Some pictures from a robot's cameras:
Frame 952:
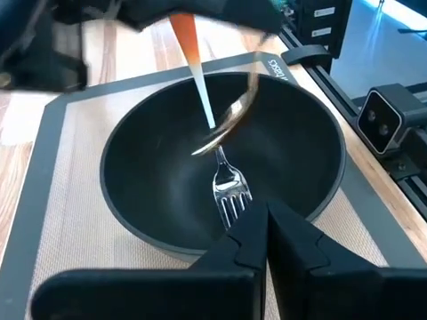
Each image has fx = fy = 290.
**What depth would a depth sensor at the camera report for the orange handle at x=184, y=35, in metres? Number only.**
0.170

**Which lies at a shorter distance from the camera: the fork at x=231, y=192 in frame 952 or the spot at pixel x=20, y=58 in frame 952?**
spot at pixel x=20, y=58 in frame 952

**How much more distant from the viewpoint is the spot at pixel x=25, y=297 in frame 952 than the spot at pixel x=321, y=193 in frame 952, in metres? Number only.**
0.042

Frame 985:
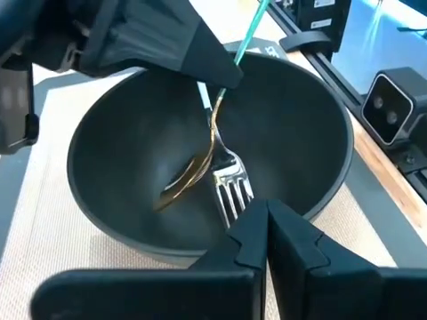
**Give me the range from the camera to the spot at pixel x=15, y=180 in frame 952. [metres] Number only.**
0.297

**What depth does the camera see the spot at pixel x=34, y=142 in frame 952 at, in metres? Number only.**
0.331

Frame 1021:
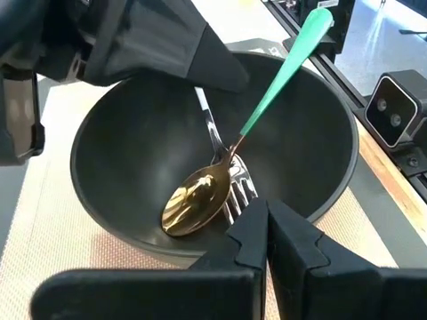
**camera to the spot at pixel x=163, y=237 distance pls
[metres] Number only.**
0.186

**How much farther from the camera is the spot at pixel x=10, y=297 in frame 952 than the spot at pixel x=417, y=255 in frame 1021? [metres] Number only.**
0.049

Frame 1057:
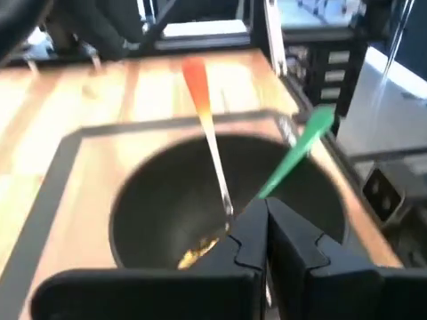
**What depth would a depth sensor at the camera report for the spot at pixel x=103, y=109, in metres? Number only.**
0.437

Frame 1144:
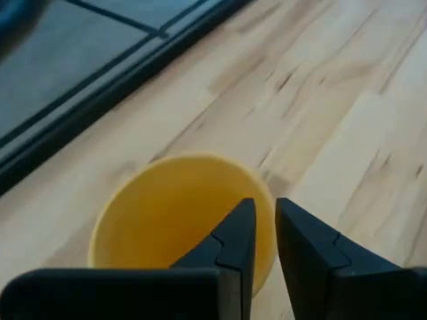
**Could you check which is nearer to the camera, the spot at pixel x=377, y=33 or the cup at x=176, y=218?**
cup at x=176, y=218

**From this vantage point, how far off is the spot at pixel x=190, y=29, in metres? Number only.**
0.410

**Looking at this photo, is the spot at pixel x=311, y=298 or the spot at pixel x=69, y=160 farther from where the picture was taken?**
spot at pixel x=69, y=160

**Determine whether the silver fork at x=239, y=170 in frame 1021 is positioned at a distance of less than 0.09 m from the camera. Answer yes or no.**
No

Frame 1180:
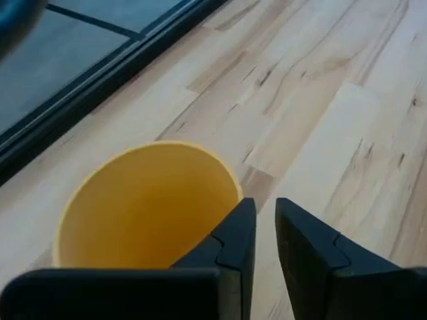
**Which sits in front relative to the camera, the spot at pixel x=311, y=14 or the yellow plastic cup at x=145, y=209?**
yellow plastic cup at x=145, y=209

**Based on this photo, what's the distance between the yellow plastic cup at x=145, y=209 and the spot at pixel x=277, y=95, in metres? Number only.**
0.217

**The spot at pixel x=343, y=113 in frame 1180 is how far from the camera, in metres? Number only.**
0.284

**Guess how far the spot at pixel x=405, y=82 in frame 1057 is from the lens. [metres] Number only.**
2.191

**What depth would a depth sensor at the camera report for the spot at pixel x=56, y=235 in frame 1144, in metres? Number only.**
0.264

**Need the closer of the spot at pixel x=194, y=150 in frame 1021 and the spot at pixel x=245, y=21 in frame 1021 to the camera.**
spot at pixel x=194, y=150 in frame 1021

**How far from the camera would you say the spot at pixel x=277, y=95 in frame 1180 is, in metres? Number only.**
0.315

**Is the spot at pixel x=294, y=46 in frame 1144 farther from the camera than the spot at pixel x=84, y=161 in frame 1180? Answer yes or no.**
Yes

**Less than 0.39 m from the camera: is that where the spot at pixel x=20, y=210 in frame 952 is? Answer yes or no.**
Yes

